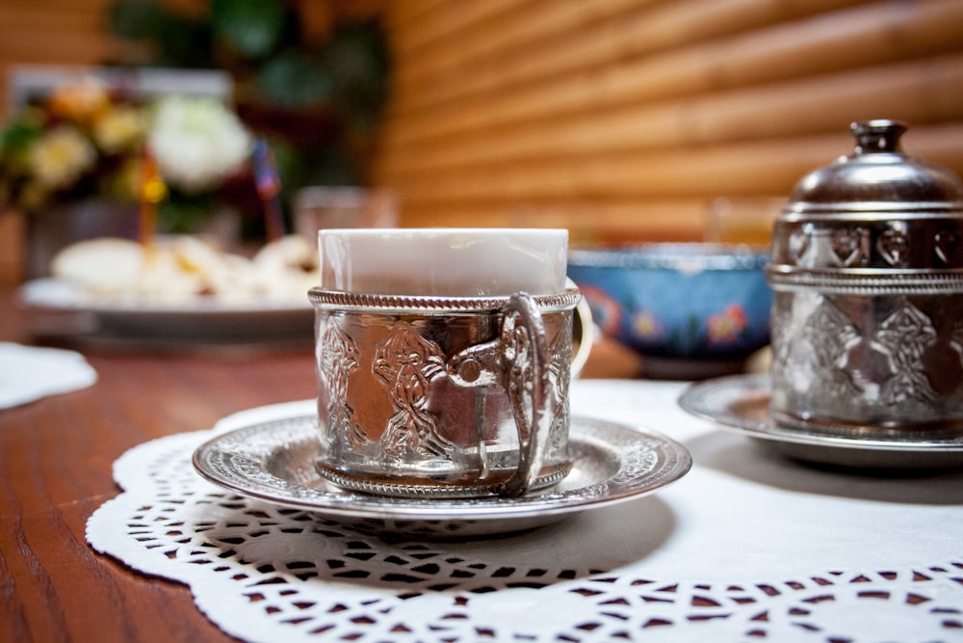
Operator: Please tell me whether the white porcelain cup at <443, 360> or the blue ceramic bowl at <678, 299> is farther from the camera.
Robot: the blue ceramic bowl
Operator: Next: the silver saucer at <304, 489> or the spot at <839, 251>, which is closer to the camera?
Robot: the silver saucer at <304, 489>
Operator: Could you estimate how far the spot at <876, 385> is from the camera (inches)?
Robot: 14.6in
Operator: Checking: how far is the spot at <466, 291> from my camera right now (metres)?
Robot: 0.321m
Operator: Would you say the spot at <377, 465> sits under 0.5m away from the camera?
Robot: yes
